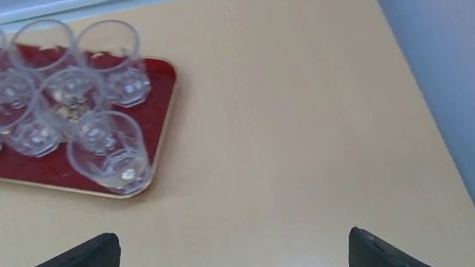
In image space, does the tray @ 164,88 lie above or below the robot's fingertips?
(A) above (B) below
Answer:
(A) above
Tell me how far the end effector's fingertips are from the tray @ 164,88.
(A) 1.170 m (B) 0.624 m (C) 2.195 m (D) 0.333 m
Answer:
(D) 0.333 m
